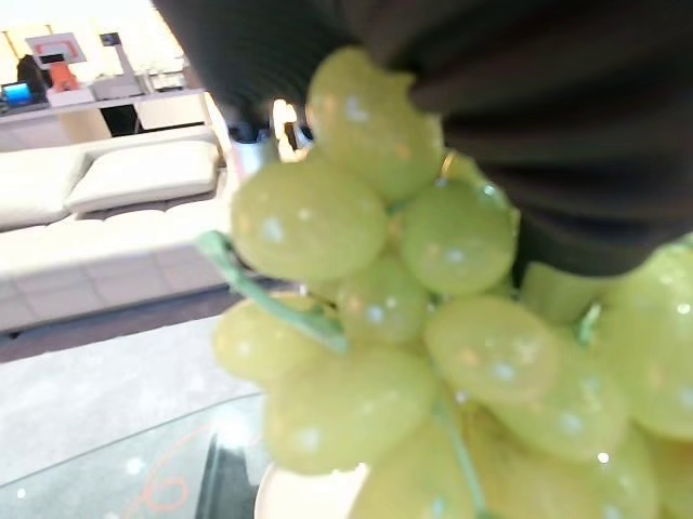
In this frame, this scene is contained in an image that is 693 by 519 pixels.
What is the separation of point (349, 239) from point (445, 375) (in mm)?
42

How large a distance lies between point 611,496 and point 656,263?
0.172ft

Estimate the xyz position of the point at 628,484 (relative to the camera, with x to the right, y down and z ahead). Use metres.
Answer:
(0.061, 0.046, 0.074)

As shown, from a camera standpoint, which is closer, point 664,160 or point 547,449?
point 664,160

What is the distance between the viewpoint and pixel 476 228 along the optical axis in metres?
0.072

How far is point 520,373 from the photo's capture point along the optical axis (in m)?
0.072

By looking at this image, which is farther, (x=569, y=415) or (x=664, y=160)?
(x=569, y=415)

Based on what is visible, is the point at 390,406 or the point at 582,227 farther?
the point at 390,406

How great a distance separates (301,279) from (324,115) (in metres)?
0.034

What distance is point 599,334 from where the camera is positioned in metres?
0.076

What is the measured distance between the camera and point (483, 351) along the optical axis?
7.3cm

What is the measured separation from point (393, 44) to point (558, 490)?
3.86 inches

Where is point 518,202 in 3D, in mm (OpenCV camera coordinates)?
(30, -14, 61)

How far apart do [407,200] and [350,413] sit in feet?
0.166

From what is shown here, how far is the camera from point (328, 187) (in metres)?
0.070

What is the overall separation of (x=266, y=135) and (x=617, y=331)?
0.103 metres

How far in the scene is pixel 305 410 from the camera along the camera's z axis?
0.251ft

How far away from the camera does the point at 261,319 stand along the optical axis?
0.296ft

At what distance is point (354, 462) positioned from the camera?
3.13 inches

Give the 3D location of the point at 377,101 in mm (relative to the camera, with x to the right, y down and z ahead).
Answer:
(5, -34, 65)

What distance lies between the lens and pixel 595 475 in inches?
3.01
